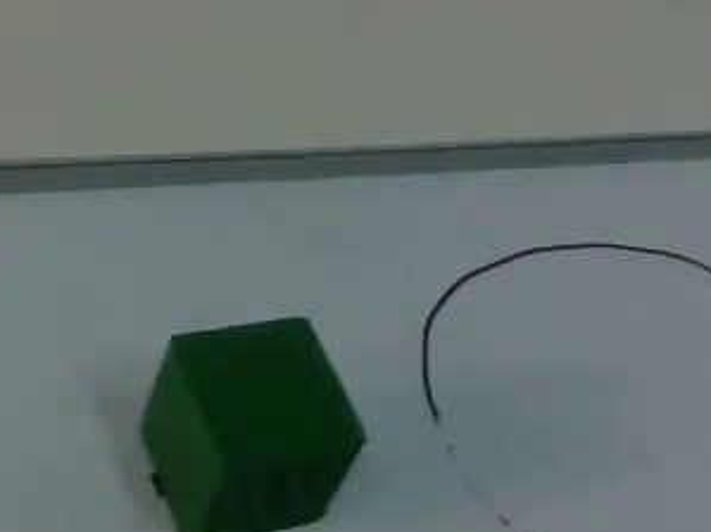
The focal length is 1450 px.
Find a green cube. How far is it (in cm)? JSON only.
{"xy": [253, 438], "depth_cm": 42.8}
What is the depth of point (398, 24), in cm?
66.8
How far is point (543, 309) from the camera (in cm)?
56.8
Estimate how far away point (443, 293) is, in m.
0.561
